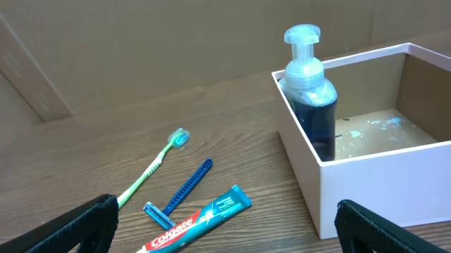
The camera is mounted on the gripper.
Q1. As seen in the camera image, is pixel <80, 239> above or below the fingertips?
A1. Below.

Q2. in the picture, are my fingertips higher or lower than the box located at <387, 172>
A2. Lower.

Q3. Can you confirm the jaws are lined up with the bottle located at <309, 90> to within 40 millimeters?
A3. No.

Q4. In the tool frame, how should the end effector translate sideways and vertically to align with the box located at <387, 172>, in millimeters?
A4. Right 125 millimeters / down 36 millimeters.

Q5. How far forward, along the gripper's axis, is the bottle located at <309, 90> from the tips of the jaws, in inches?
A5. Around 6.6 inches.

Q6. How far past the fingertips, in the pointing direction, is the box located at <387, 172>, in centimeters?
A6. Around 7.1 centimeters.

